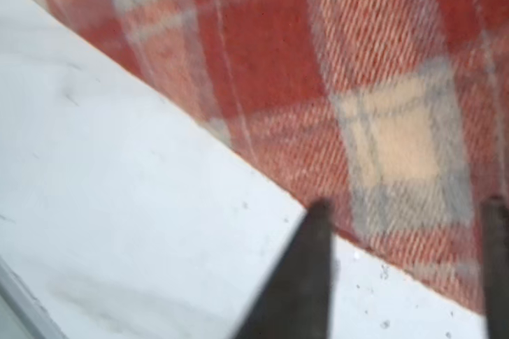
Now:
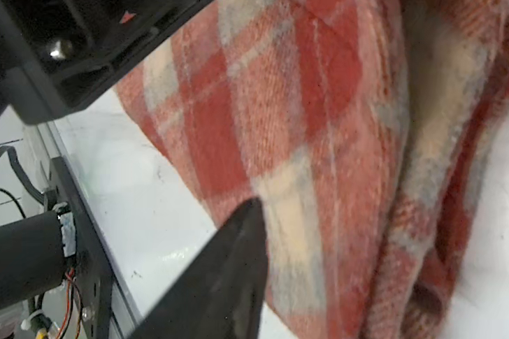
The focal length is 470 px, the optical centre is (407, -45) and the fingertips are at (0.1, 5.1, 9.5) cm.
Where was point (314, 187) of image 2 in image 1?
[458, 99]
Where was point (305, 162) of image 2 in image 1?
[445, 74]
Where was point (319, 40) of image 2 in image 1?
out of view
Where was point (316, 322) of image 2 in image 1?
[438, 239]
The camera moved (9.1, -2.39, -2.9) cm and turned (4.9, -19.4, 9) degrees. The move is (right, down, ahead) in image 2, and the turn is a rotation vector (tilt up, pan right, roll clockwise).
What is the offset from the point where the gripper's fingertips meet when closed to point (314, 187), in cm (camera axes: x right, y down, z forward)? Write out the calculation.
In image 1: (458, 99)
Lens distortion: small
Corrected for the turn = (458, 99) rotated by (-4.9, 19.4, -9) degrees = (666, 139)
Disparity in x = 666 - 314 = 352 px
Pixels from centre = 666 - 407 = 259 px
Depth = (focal length × move right - pixels from centre × move ahead) / disparity = (470 × 9.1 - 259 × (-2.9)) / 352 = (4277 - (-751.1)) / 352 = 5028.1 / 352 = 14.3 cm
Right of the camera ≈ -2.8 cm
Down from the camera ≈ 6.6 cm
From the fingertips = (right, down, depth) - fingertips = (-2.8, 6.6, 14.3) - (0.1, 5.1, 9.5) = (-2.9, 1.5, 4.8) cm
Would closing now pinch that exact spot? no
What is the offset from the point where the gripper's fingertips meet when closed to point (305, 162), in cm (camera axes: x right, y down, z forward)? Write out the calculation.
In image 1: (445, 74)
Lens distortion: small
Corrected for the turn = (445, 74) rotated by (-4.9, 19.4, -9) degrees = (644, 110)
Disparity in x = 644 - 305 = 339 px
Pixels from centre = 644 - 407 = 237 px
Depth = (focal length × move right - pixels from centre × move ahead) / disparity = (470 × 9.1 - 237 × (-2.9)) / 339 = (4277 - (-687.3)) / 339 = 4964.3 / 339 = 14.6 cm
Right of the camera ≈ -3.2 cm
Down from the camera ≈ 6.0 cm
From the fingertips = (right, down, depth) - fingertips = (-3.2, 6.0, 14.6) - (0.1, 5.1, 9.5) = (-3.3, 0.9, 5.1) cm
Would closing now pinch that exact spot? no
